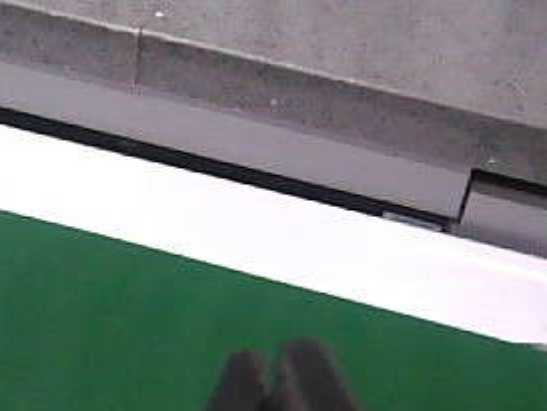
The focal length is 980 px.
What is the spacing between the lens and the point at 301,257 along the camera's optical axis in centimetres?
58.0

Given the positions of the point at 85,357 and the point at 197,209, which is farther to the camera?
the point at 197,209

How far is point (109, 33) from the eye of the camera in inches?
22.90

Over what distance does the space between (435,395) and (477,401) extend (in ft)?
0.058

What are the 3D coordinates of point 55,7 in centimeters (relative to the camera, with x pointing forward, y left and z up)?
(58.7, 13.2, 12.0)

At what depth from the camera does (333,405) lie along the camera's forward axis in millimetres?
98

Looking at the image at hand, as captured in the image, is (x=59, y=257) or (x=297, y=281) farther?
(x=297, y=281)

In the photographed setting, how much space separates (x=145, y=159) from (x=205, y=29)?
0.340 ft

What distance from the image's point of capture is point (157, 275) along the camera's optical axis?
0.451 metres

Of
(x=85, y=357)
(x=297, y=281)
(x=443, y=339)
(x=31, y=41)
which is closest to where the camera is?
(x=85, y=357)

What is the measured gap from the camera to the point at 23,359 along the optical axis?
40.3cm

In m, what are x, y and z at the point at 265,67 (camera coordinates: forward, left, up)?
(0.571, 0.005, 0.081)

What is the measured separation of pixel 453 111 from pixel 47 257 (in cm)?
24.5

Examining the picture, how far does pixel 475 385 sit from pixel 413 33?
0.278 meters

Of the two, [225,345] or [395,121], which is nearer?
[225,345]

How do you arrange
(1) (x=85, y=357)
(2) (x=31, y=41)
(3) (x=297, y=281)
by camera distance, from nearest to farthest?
(1) (x=85, y=357) < (3) (x=297, y=281) < (2) (x=31, y=41)

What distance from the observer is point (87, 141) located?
0.646 meters

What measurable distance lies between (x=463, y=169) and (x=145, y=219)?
7.65 inches

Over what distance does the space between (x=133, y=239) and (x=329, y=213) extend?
125mm

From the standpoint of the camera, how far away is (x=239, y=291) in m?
0.447

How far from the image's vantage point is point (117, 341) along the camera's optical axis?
41.6 centimetres

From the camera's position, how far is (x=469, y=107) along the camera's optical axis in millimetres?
558

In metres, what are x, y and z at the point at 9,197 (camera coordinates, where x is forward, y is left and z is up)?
(0.596, 0.160, 0.005)
